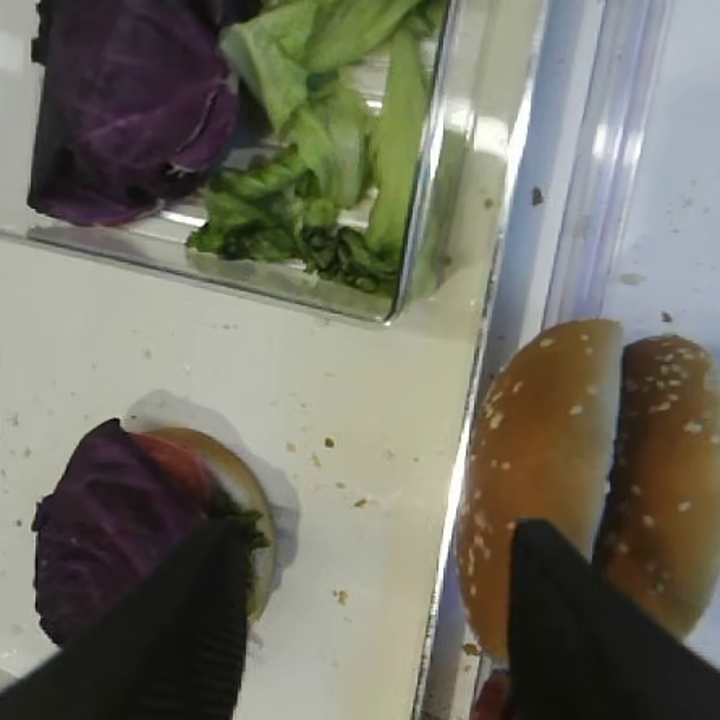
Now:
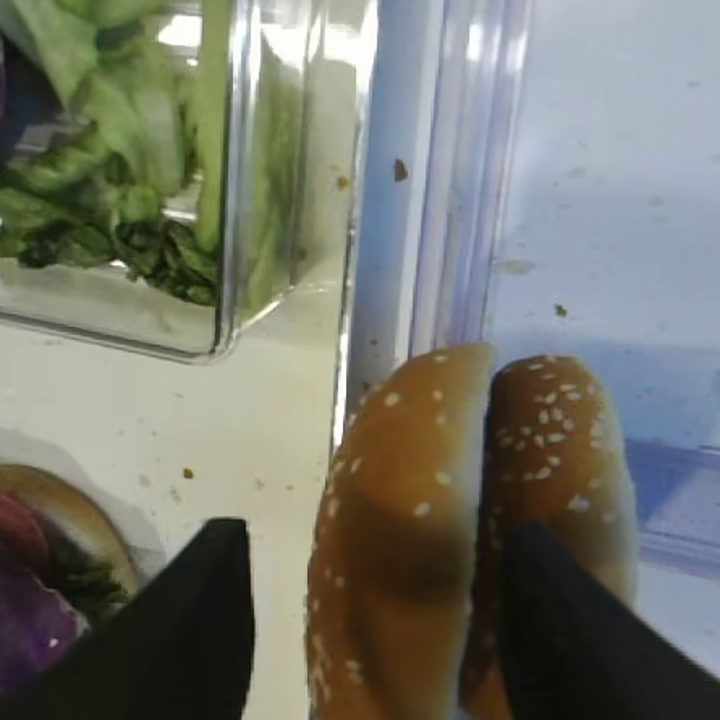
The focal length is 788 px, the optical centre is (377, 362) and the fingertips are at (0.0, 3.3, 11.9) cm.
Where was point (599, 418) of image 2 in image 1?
[709, 371]
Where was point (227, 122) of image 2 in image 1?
[422, 141]
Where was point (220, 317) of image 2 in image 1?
[398, 292]
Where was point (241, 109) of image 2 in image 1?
[432, 132]
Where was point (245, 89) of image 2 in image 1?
[436, 116]
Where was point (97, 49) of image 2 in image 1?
[307, 88]
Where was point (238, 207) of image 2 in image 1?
[423, 204]
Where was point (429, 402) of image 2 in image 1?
[578, 341]
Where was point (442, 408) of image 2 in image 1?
[589, 345]
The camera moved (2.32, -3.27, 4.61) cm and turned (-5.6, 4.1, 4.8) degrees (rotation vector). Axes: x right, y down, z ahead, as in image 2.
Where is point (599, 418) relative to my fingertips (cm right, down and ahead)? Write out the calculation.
Match in image 1: (709, 371)
Lens distortion: small
With the camera's turn undone = (709, 371) rotated by (5.6, -4.1, -4.8) degrees = (642, 270)
Shift in y = 270 - 418 = -148 px
Pixels from centre = 270 - 362 = -92 px
Depth = (focal length · move down - pixels from centre · move ahead) / shift = (788 · (-3.27) - (-92) · 4.61) / (-148) = (-2576.76 - (-424.12)) / (-148) = -2152.64 / (-148) = 14.5 cm
Right of the camera = (x - centre x) · depth / focal length = (599 - 377) · 14.5 / 788 = 4.1 cm
Down from the camera = (y - centre y) · depth / focal length = (418 - 362) · 14.5 / 788 = 1.0 cm
Offset = (right, down, depth) - fingertips = (4.1, 1.0, 14.5) - (0.0, 3.3, 11.9) = (4.1, -2.3, 2.6) cm
Between the fingers? no
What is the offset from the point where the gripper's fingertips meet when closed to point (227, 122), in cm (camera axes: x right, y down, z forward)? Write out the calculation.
Match in image 1: (422, 141)
Lens distortion: small
With the camera's turn undone = (422, 141) rotated by (5.6, -4.1, -4.8) degrees = (344, 55)
Shift in x = 344 - 227 = 117 px
Pixels from centre = 344 - 377 = -33 px
Depth = (focal length · move right - pixels from centre · move ahead) / shift = (788 · 2.32 - (-33) · 4.61) / 117 = (1828.16 - (-152.13)) / 117 = 1980.29 / 117 = 16.9 cm
Right of the camera = (x - centre x) · depth / focal length = (227 - 377) · 16.9 / 788 = -3.2 cm
Down from the camera = (y - centre y) · depth / focal length = (122 - 362) · 16.9 / 788 = -5.1 cm
Offset = (right, down, depth) - fingertips = (-3.2, -5.1, 16.9) - (0.0, 3.3, 11.9) = (-3.2, -8.4, 5.0) cm
Between the fingers? no
